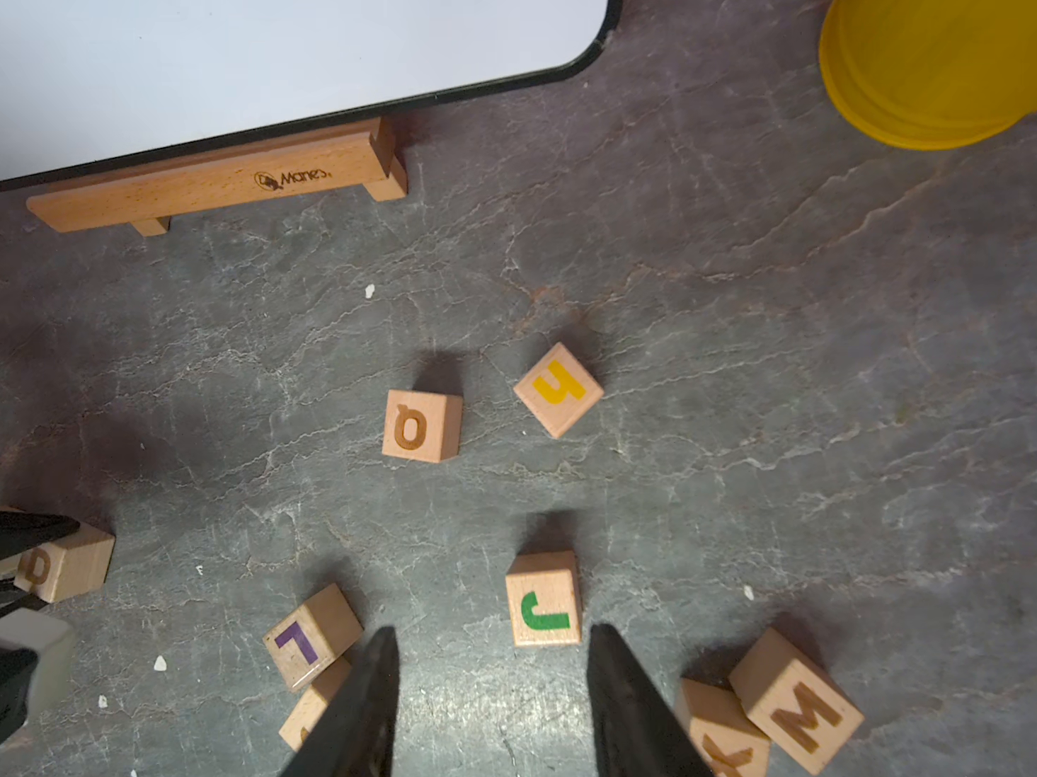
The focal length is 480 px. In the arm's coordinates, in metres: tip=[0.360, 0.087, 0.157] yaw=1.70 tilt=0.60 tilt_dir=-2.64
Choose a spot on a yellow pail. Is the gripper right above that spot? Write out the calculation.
Yellow pail: pixel (947, 53)
Spot straight below the gripper: (562, 525)
Error right in the image ~ 0.140 m
Error up in the image ~ 0.166 m
Image right, in the arm's axes = (cos(yaw), sin(yaw)) = (cos(1.70), sin(1.70)) = (-0.129, 0.992)
Image up, in the arm's axes = (-sin(yaw), cos(yaw)) = (-0.992, -0.129)
Move = error right * image right + error up * image up = 0.140 * (-0.129, 0.992) + 0.166 * (-0.992, -0.129) = (-0.183, 0.117) m
Goal = tip + move = (0.360, 0.087) + (-0.183, 0.117) = (0.177, 0.204) m
Length of the move = sqrt((-0.183)**2 + 0.117**2) = 0.217 m
Lined up (within 0.02 m)? 0.217 >= 0.02, so no
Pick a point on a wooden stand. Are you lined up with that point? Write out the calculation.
Wooden stand: pixel (338, 156)
Spot straight below the gripper: (562, 525)
Error right in the image ~ -0.089 m
Error up in the image ~ 0.153 m
Image right, in the arm's axes = (cos(yaw), sin(yaw)) = (cos(1.70), sin(1.70)) = (-0.129, 0.992)
Image up, in the arm's axes = (-sin(yaw), cos(yaw)) = (-0.992, -0.129)
Move = error right * image right + error up * image up = -0.089 * (-0.129, 0.992) + 0.153 * (-0.992, -0.129) = (-0.140, -0.108) m
Goal = tip + move = (0.360, 0.087) + (-0.140, -0.108) = (0.220, -0.021) m
Length of the move = sqrt((-0.140)**2 + (-0.108)**2) = 0.177 m
Lined up (within 0.02 m)? 0.177 >= 0.02, so no
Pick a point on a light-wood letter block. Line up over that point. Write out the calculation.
Light-wood letter block: pixel (796, 705)
Spot straight below the gripper: (562, 525)
Error right in the image ~ 0.093 m
Error up in the image ~ -0.055 m
Image right, in the arm's axes = (cos(yaw), sin(yaw)) = (cos(1.70), sin(1.70)) = (-0.129, 0.992)
Image up, in the arm's axes = (-sin(yaw), cos(yaw)) = (-0.992, -0.129)
Move = error right * image right + error up * image up = 0.093 * (-0.129, 0.992) + (-0.055) * (-0.992, -0.129) = (0.043, 0.099) m
Goal = tip + move = (0.360, 0.087) + (0.043, 0.099) = (0.403, 0.186) m
Length of the move = sqrt(0.043**2 + 0.099**2) = 0.108 m
Lined up to begin with (within 0.02 m)? 0.108 >= 0.02, so no
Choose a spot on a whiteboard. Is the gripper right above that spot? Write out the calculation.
Whiteboard: pixel (3, 76)
Spot straight below the gripper: (562, 525)
Error right in the image ~ -0.228 m
Error up in the image ~ 0.184 m
Image right, in the arm's axes = (cos(yaw), sin(yaw)) = (cos(1.70), sin(1.70)) = (-0.129, 0.992)
Image up, in the arm's axes = (-sin(yaw), cos(yaw)) = (-0.992, -0.129)
Move = error right * image right + error up * image up = -0.228 * (-0.129, 0.992) + 0.184 * (-0.992, -0.129) = (-0.153, -0.250) m
Goal = tip + move = (0.360, 0.087) + (-0.153, -0.250) = (0.207, -0.163) m
Length of the move = sqrt((-0.153)**2 + (-0.250)**2) = 0.293 m
Lined up (within 0.02 m)? 0.293 >= 0.02, so no
